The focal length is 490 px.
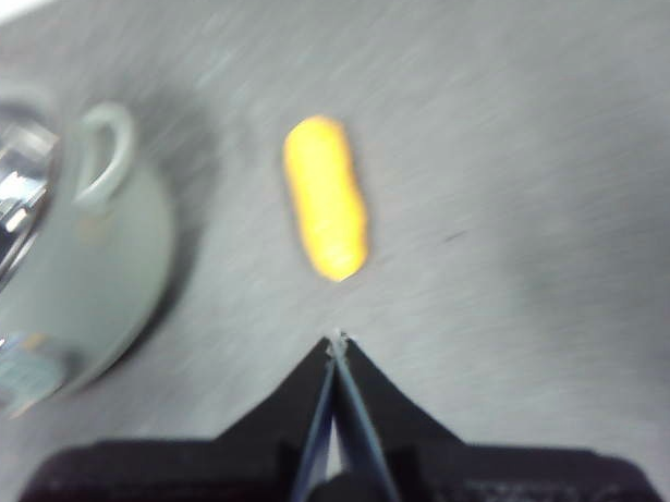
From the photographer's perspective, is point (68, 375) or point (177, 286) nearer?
point (68, 375)

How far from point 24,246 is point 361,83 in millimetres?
291

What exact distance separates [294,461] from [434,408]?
26.0cm

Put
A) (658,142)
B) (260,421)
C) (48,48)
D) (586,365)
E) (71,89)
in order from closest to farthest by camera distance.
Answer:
(260,421), (586,365), (658,142), (71,89), (48,48)

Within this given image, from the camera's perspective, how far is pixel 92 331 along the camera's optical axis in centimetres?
33.4

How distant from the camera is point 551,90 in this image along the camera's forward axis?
1.229 ft

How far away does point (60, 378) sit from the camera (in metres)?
0.330

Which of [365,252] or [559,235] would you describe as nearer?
[559,235]

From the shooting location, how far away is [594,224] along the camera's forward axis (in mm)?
325

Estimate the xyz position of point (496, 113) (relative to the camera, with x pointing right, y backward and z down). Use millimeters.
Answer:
(125, -381, -107)

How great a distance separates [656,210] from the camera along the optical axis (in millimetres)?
317

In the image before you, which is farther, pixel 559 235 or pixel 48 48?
pixel 48 48

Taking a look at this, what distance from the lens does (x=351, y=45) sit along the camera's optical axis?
457 mm

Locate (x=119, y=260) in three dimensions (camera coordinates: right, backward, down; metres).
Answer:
(-0.147, -0.338, 0.007)

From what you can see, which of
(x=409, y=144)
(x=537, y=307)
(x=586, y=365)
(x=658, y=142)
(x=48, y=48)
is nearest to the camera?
(x=586, y=365)

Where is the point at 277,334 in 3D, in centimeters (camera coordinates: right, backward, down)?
(-4.3, -36.4, 6.2)

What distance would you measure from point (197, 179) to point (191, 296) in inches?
4.45

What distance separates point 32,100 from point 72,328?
162 mm

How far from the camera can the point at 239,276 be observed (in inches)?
15.54

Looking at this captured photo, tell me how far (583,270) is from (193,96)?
1.263 ft

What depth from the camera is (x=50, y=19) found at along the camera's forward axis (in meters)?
0.631

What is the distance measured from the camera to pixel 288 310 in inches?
14.55

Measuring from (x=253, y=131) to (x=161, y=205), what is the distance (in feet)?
0.373
